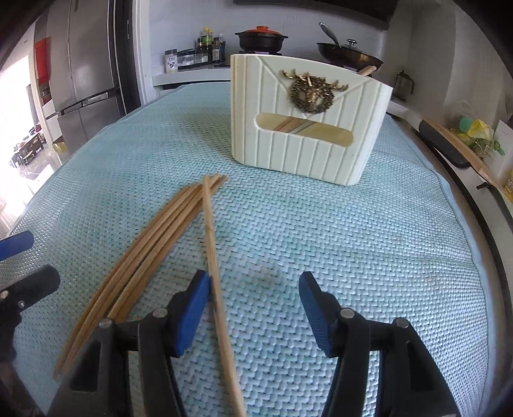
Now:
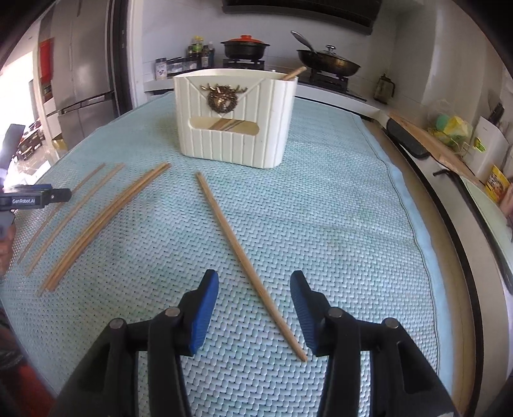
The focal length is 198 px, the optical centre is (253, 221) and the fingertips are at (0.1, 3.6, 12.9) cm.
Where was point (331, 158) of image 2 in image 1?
[394, 170]
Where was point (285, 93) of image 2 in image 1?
[386, 99]
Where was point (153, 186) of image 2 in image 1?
[212, 212]
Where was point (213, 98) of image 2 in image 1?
[300, 91]
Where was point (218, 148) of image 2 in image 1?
[293, 157]
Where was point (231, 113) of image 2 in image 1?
[321, 115]
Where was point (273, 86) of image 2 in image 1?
[379, 89]
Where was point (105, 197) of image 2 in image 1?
[134, 227]
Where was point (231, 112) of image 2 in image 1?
[322, 114]
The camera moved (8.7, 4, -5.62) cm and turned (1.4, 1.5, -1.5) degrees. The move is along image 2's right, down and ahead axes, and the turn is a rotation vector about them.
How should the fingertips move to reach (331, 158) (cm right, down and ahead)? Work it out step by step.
Same point in image 1: (394, 170)
Lens distortion: too large to triangulate
Depth ≈ 31.2 cm
Right of the camera ≈ 13.5 cm
Down from the camera ≈ -11.1 cm
From the fingertips = (right, down, depth) - fingertips = (13.5, -11.1, 31.2) - (0.1, 3.6, 12.9) = (13.4, -14.7, 18.3) cm
Would closing now pinch that exact spot? no
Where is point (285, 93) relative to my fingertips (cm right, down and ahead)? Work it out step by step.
Same point in image 1: (386, 99)
Lens distortion: too large to triangulate
Depth ≈ 18.7 cm
Right of the camera ≈ 3.6 cm
Down from the camera ≈ -14.6 cm
From the fingertips = (right, down, depth) - fingertips = (3.6, -14.6, 18.7) - (0.1, 3.6, 12.9) = (3.5, -18.2, 5.8) cm
Would closing now pinch that exact spot? no
